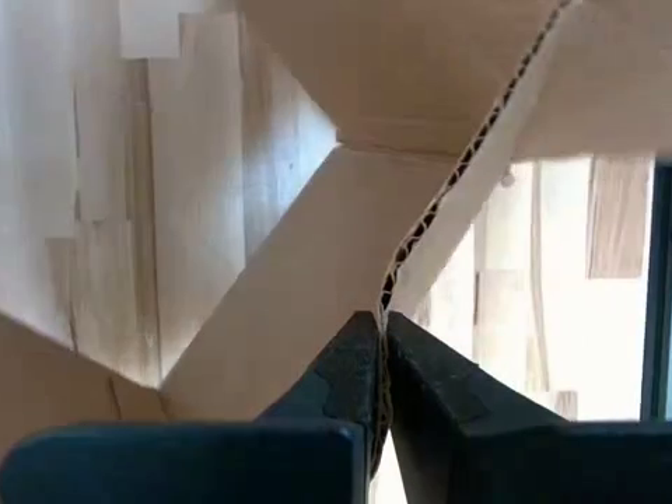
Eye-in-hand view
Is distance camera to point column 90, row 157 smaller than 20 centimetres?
No
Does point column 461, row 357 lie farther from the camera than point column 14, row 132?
No
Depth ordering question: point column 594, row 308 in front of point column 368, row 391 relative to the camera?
No
